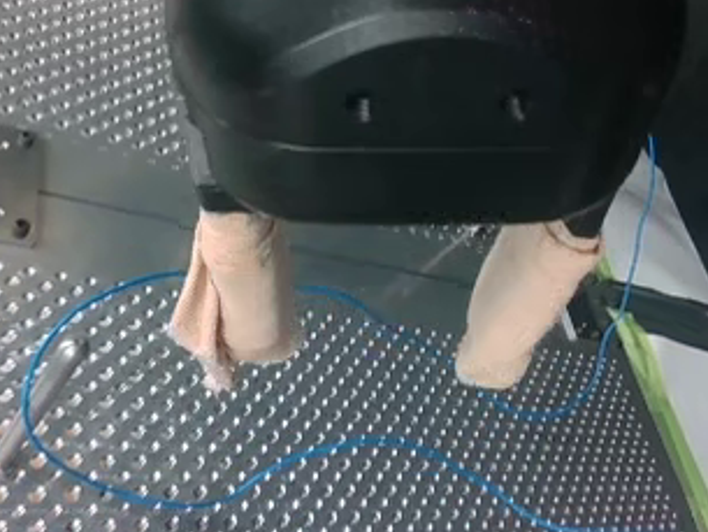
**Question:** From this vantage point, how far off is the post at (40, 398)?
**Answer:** The depth is 13.0 inches.

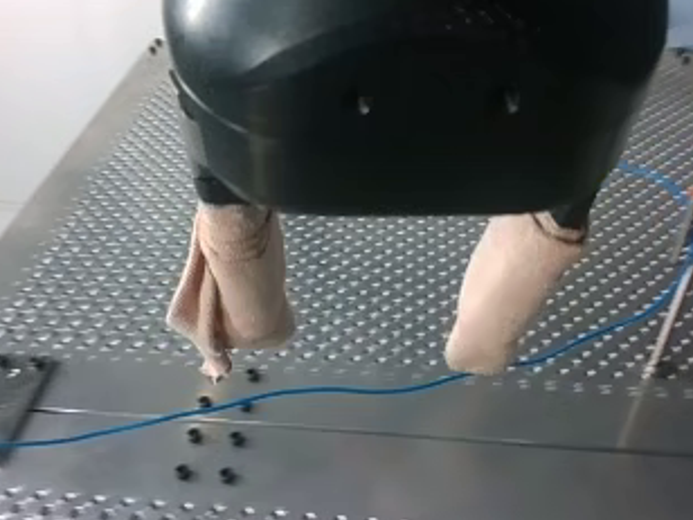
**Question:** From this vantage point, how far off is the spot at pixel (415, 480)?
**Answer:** The depth is 17.8 inches.

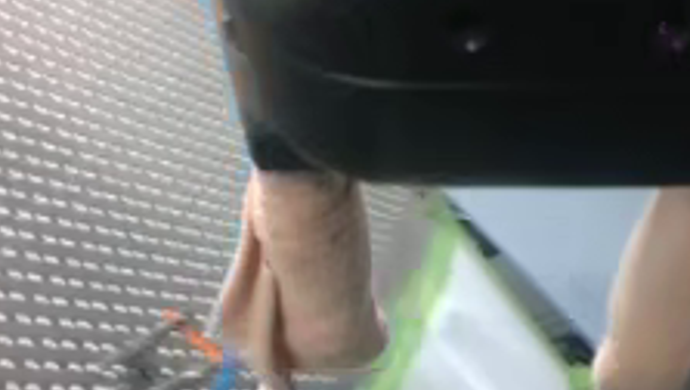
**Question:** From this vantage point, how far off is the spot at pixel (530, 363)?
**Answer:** The depth is 41.9 inches.

